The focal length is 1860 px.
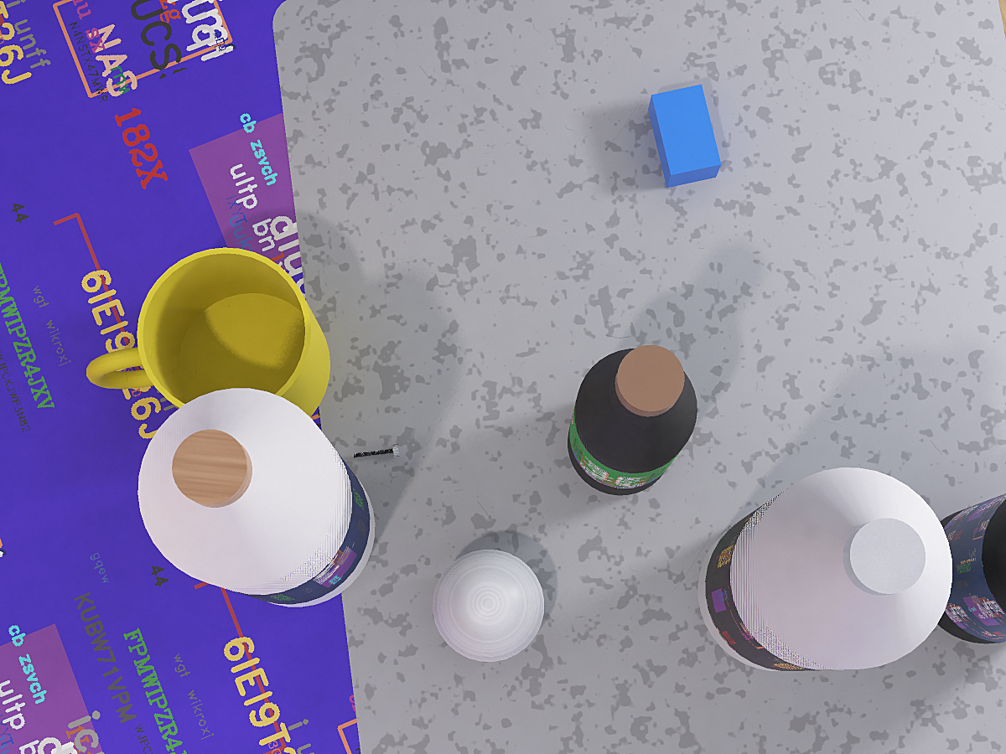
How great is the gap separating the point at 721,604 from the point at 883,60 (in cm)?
35.6

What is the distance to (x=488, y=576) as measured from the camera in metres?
0.99

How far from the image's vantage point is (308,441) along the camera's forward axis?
2.660ft

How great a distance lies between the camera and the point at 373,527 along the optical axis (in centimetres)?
103.9

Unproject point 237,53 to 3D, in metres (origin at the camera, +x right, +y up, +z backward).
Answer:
(-0.156, 0.190, -1.095)

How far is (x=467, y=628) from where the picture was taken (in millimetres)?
986

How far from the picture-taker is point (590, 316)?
3.507ft

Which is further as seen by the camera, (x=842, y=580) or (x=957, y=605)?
(x=957, y=605)

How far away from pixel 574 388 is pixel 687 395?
0.17m

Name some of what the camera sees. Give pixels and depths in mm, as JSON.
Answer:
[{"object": "ball", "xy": [488, 605], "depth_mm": 982}, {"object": "block", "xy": [684, 136], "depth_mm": 1057}]

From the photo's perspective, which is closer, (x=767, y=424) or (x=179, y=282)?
(x=179, y=282)

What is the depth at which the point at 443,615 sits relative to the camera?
39.13 inches

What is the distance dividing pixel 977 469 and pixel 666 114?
26.7cm

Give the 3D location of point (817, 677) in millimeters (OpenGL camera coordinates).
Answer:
(175, -167, -1036)

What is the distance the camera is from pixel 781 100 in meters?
1.09

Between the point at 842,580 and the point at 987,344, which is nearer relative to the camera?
the point at 842,580

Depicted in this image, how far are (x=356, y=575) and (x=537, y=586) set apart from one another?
0.348ft

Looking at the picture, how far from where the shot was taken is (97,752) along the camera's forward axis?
3.382ft
